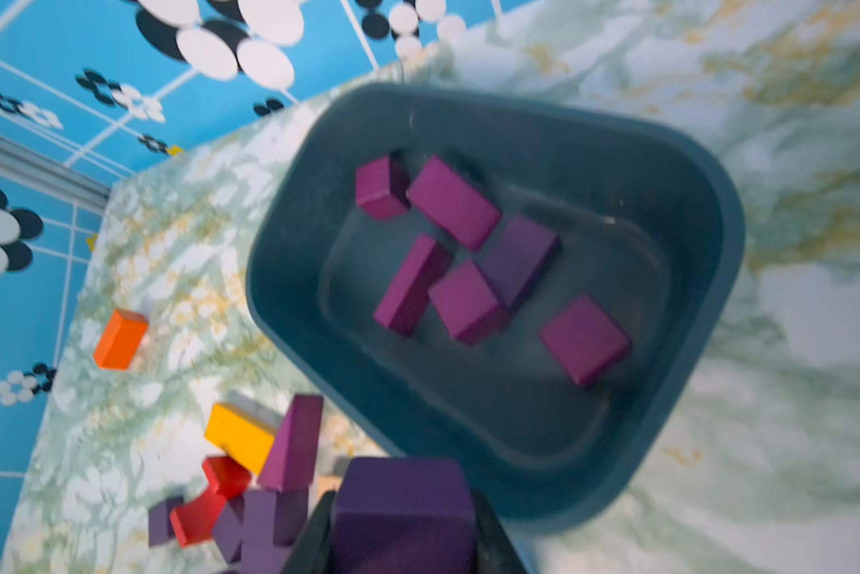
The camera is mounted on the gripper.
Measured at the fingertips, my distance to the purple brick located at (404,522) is 24 mm.
